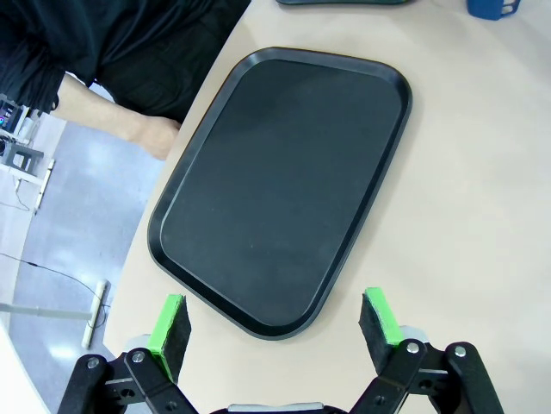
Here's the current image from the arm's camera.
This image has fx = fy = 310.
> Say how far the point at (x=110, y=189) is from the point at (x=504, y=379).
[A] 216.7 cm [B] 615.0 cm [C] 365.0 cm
[A] 216.7 cm
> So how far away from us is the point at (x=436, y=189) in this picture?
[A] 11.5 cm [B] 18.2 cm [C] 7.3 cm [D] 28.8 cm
[D] 28.8 cm
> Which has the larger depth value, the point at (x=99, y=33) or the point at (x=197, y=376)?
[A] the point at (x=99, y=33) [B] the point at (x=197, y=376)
[A] the point at (x=99, y=33)
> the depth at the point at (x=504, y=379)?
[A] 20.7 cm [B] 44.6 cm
[A] 20.7 cm
